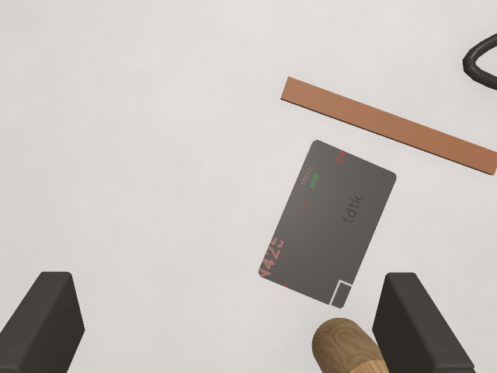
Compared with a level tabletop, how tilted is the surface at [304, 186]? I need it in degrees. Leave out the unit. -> 0
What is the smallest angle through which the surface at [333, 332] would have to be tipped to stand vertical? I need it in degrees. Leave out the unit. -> 0
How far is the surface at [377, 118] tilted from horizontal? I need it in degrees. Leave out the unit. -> 0
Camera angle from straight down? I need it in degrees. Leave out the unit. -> 4
